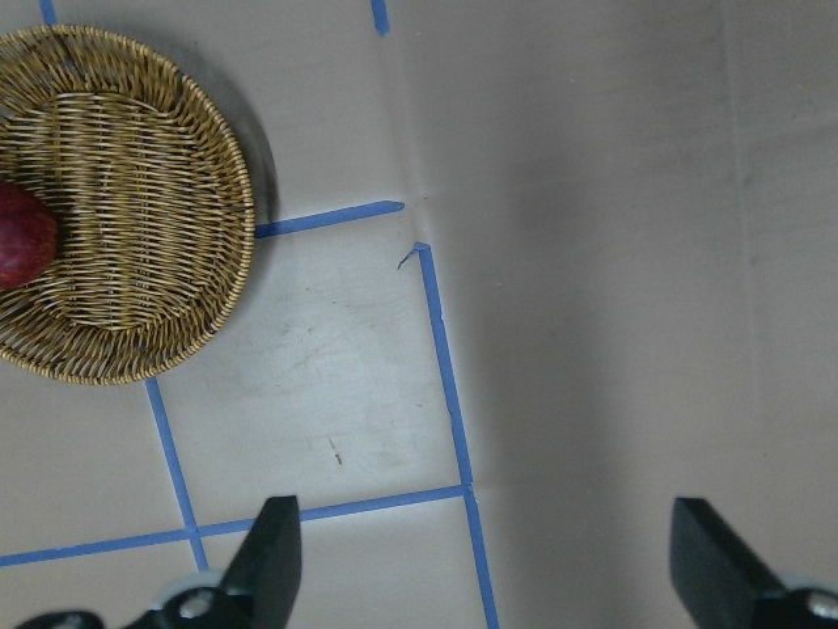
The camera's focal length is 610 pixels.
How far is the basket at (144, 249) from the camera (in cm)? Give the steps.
Real size: about 24.2 cm
Opposite edges: (127, 38), (127, 381)
Apparent size = 381 - 38 = 343 px
Distance from the camera = focal length * real size / apparent size = 610 * 24.2 / 343 = 43.0 cm
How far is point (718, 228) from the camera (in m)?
0.451
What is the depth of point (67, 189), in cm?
44.8
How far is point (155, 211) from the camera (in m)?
0.452
